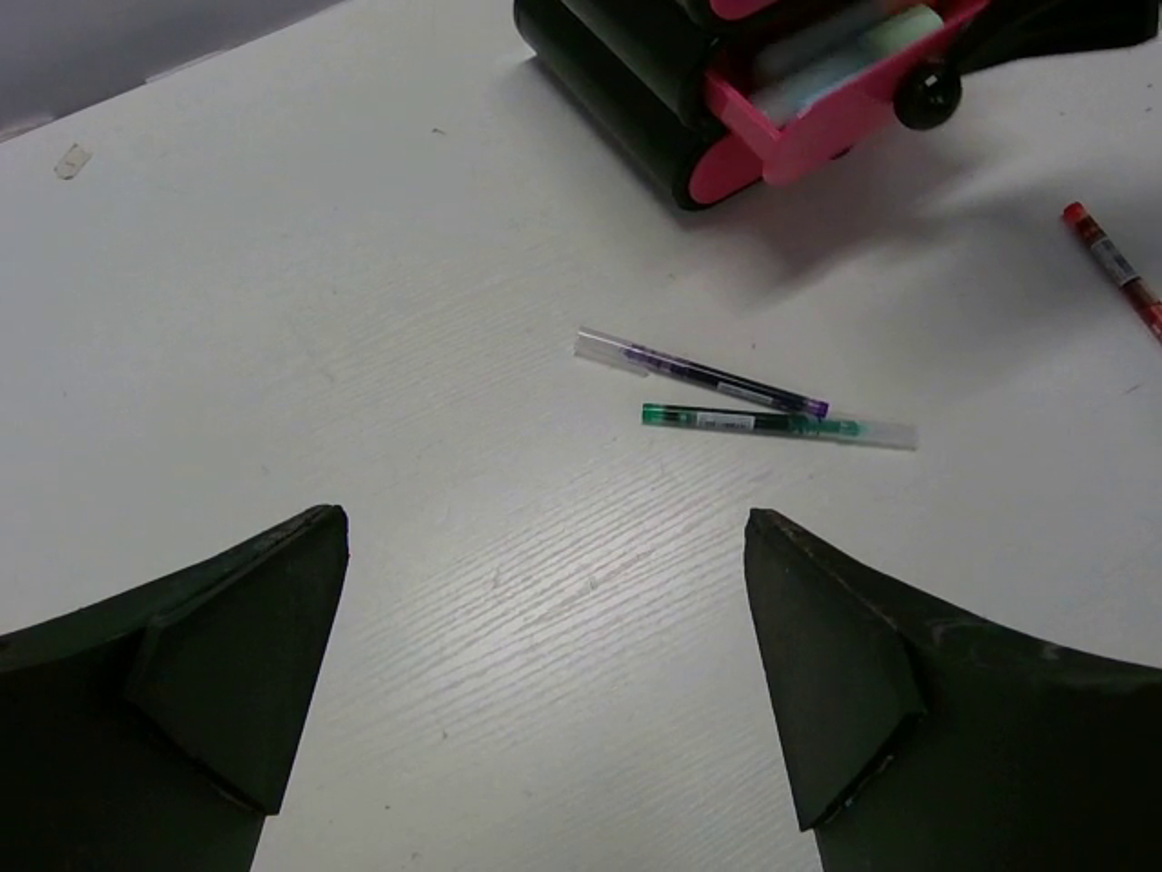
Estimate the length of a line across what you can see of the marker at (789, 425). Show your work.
Physical size ≈ 14.3 cm
Edge pixels: (643, 411), (916, 438)
Size in pixels = √((916 - 643)² + (438 - 411)²) = 274 px
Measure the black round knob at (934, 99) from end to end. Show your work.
Physical size ≈ 3.0 cm
Edge pixels: (901, 83), (956, 110)
Size in pixels = √((956 - 901)² + (110 - 83)²) = 61 px
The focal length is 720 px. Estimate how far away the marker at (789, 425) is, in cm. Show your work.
Depth = focal length × physical size / size in pixels = 720 × 14.3 / 274 = 37.6 cm
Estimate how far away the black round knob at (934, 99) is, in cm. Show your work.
Depth = focal length × physical size / size in pixels = 720 × 3.0 / 61 = 35.4 cm
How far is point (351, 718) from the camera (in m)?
0.335
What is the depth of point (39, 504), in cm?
39.5
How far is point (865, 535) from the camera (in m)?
0.351
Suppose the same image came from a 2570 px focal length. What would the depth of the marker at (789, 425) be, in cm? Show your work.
Depth = focal length × physical size / size in pixels = 2570 × 14.3 / 274 = 134.1 cm
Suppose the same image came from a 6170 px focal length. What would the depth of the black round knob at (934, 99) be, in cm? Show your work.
Depth = focal length × physical size / size in pixels = 6170 × 3.0 / 61 = 303.4 cm
